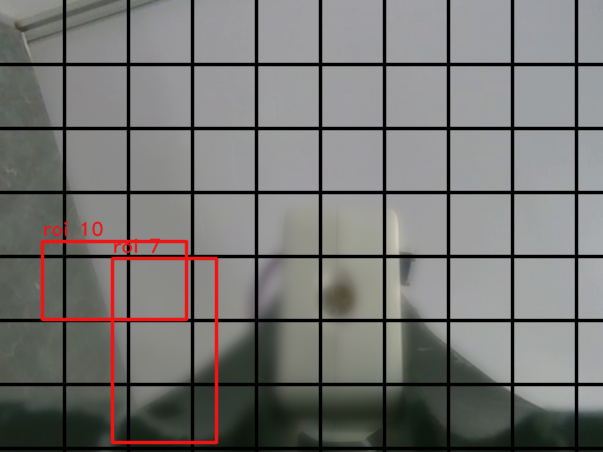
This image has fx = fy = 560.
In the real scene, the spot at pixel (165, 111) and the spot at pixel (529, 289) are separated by 623 mm, point to point.
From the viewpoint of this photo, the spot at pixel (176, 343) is 882 mm away.
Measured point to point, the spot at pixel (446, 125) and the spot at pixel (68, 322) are 599 mm apart.
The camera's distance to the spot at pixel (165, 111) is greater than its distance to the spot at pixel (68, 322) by 133 mm.
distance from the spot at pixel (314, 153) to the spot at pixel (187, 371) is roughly 393 mm
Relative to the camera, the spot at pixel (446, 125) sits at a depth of 830 mm.
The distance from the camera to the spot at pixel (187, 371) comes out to 881 mm.
